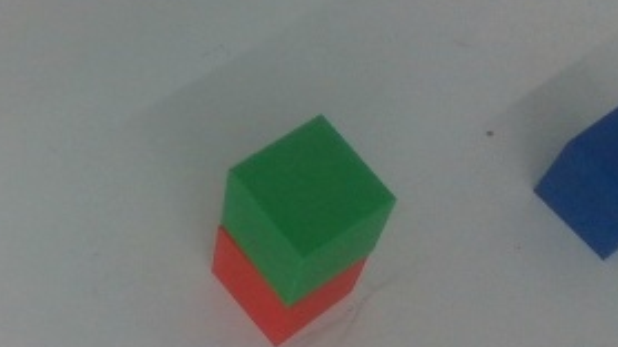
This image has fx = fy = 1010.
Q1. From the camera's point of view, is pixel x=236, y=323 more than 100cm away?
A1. No.

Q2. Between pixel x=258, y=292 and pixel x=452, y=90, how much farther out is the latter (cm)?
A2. Approx. 13.7cm.

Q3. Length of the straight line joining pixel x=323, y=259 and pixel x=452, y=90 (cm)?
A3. Approx. 21.6cm.

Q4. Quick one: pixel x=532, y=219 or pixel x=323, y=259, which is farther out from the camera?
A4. Pixel x=532, y=219.

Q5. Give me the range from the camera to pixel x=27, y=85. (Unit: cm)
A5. Approx. 56.3cm.

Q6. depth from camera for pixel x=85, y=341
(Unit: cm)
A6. Approx. 47.8cm.

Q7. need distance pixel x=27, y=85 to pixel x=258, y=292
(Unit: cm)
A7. Approx. 20.7cm.

